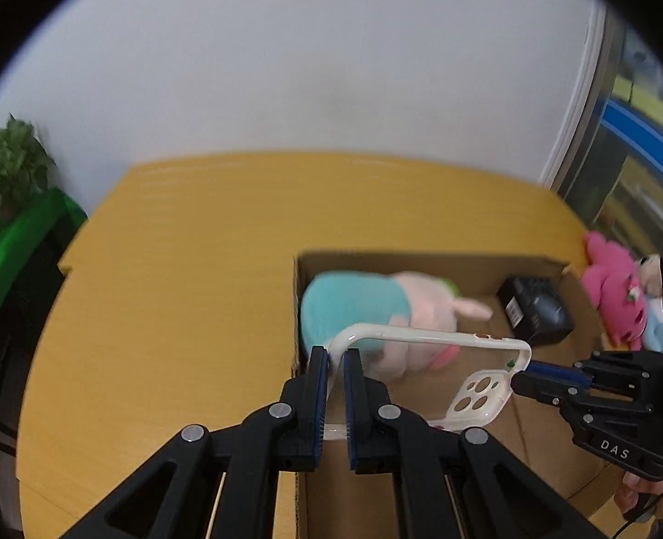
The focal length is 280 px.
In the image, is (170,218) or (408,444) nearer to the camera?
(408,444)

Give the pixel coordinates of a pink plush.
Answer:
[615, 284]

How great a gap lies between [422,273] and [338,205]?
23.3cm

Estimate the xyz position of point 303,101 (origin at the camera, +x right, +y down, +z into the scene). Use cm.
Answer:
(-6.8, -40.3, 59.5)

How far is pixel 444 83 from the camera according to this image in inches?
22.19

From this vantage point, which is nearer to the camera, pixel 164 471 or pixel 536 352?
pixel 164 471

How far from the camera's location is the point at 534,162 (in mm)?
723

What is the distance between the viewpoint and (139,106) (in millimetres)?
521

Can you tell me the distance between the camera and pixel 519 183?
2.418 ft

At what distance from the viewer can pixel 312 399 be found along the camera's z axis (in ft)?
0.27

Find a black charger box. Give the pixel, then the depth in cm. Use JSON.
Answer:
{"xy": [535, 311], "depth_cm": 30.9}

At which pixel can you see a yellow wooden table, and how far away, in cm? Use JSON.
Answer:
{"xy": [174, 256], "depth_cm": 39.2}

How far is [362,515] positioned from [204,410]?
0.619ft

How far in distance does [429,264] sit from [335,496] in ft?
0.92

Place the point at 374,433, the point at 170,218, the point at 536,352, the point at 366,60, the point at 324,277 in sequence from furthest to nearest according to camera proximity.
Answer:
the point at 366,60
the point at 170,218
the point at 536,352
the point at 324,277
the point at 374,433

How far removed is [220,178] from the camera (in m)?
0.56

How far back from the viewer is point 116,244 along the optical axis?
403 mm

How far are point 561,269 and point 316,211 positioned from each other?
0.44 m

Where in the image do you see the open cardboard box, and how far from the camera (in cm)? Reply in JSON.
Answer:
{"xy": [436, 263], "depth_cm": 33.9}

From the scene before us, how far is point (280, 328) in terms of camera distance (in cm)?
32.6

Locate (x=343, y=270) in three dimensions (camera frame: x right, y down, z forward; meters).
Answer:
(0.014, 0.002, 0.311)
